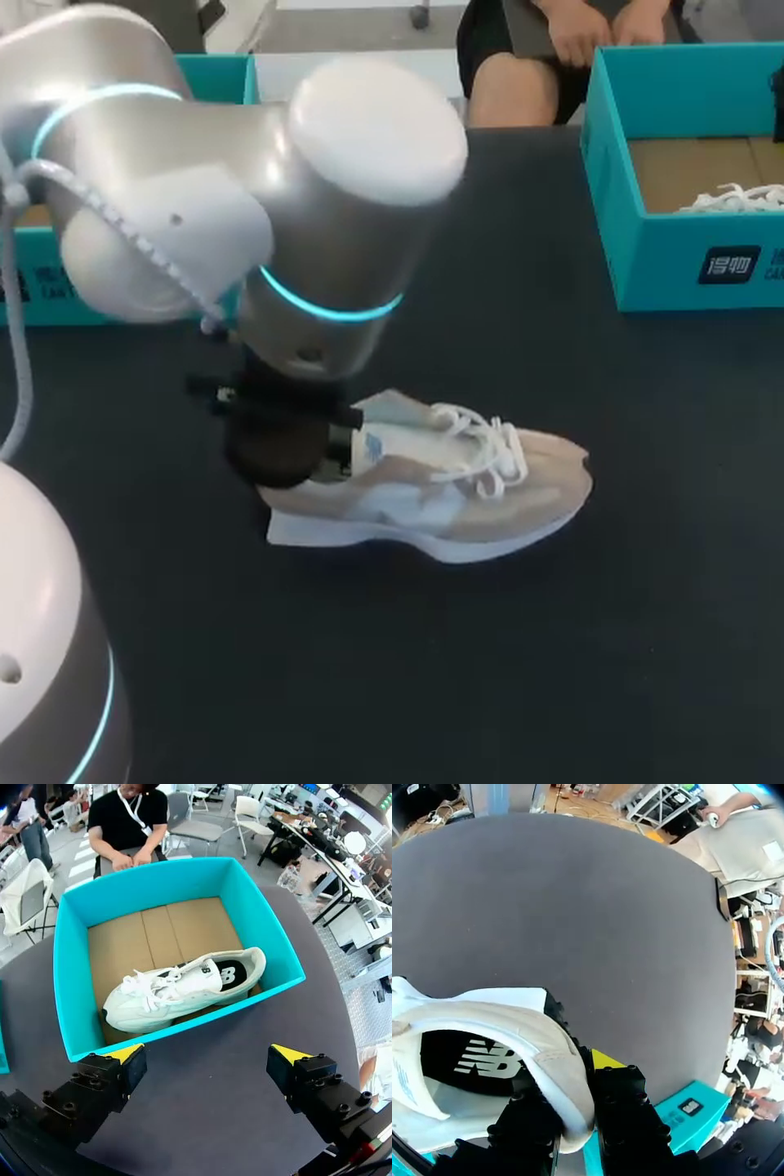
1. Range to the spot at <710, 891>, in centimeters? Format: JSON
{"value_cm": 38.3}
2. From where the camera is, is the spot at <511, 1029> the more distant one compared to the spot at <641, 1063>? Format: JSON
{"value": false}
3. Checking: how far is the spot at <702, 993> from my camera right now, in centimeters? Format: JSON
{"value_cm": 35.5}
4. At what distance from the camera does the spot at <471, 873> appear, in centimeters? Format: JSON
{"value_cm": 17.4}
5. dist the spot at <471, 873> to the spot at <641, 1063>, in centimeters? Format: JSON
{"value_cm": 43.2}
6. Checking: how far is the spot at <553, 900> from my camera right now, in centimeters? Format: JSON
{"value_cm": 22.3}
